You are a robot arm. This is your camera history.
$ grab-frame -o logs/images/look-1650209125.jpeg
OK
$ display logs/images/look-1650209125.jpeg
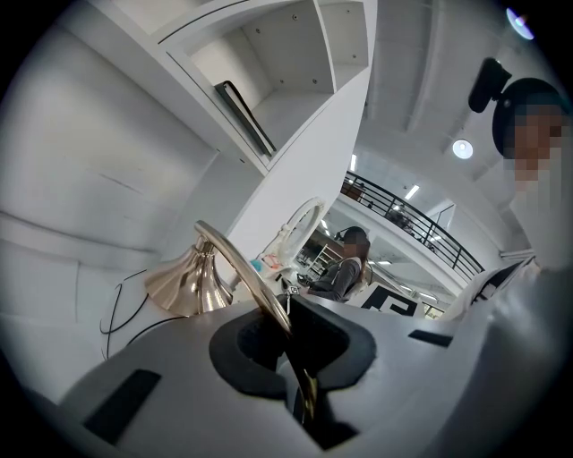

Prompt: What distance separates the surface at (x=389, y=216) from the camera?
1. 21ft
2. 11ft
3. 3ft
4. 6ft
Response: 2.

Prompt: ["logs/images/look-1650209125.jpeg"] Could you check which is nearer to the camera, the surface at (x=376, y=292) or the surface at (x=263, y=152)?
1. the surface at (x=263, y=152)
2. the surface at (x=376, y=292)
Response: 2.

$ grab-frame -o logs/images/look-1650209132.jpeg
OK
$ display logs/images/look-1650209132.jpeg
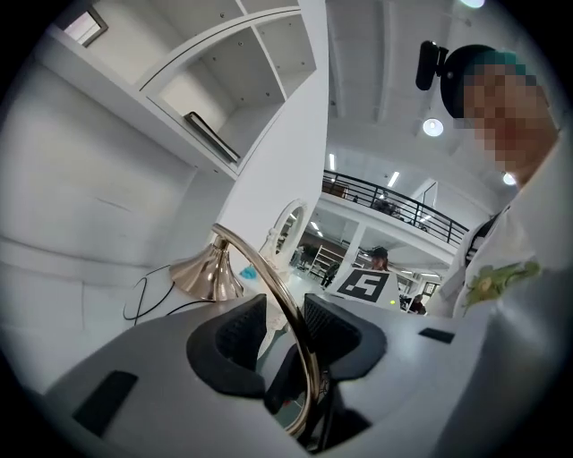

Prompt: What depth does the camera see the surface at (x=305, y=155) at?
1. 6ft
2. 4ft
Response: 2.

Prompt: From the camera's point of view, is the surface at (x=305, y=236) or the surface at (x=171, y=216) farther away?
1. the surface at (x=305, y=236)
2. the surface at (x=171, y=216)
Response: 1.

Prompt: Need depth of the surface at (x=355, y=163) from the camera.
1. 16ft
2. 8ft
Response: 1.

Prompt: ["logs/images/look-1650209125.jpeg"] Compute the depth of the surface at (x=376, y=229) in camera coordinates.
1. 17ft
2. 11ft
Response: 2.

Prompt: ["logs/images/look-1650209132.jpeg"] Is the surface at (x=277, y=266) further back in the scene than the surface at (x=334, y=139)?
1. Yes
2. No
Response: 2.

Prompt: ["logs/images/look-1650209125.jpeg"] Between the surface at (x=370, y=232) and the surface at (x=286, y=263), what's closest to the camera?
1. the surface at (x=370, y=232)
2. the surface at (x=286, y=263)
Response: 2.

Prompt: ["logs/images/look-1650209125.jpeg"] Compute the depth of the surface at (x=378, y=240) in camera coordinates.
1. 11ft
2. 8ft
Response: 1.

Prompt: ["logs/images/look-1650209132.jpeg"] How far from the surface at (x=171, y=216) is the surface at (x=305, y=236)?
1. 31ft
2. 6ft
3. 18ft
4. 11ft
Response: 3.

